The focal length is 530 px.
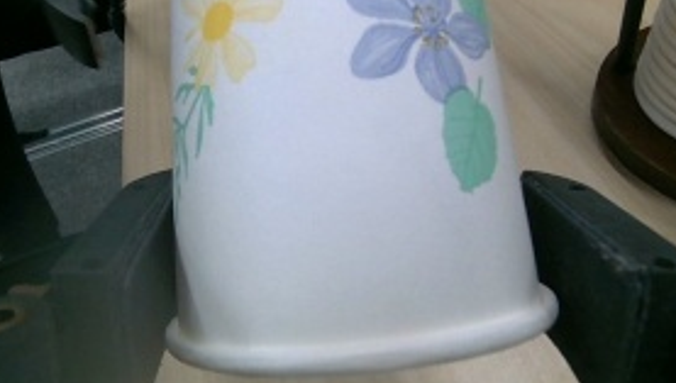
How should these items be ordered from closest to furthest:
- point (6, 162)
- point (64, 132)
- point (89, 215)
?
point (6, 162)
point (89, 215)
point (64, 132)

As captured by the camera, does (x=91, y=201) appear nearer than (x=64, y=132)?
Yes

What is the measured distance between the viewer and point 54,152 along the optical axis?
1.287 metres

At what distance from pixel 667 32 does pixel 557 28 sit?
0.084 m

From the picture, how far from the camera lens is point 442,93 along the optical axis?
0.059 m

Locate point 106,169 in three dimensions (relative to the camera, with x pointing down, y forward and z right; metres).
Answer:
(-0.052, 1.222, -0.550)

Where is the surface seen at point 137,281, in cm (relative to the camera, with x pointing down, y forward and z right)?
(1.1, 6.1, -2.3)

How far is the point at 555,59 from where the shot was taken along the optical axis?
0.250 metres

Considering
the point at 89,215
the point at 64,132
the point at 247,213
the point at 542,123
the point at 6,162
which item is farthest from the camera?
the point at 64,132

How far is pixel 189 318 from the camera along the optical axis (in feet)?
0.209

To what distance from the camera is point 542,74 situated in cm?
24.5

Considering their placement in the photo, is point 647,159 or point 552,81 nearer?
point 647,159

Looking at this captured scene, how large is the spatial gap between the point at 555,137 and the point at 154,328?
0.194m

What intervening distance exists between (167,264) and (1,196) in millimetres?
425

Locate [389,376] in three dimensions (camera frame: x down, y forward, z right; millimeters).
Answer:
(58, 171, 16)

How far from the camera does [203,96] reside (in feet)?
0.203

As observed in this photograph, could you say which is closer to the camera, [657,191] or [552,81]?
[657,191]

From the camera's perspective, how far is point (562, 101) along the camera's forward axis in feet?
0.765

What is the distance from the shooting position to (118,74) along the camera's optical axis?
1456mm

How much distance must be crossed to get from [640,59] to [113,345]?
0.717ft

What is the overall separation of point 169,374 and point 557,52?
0.716ft

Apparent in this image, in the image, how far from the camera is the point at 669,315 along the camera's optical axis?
0.211 ft

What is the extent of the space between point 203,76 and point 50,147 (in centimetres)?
143.9
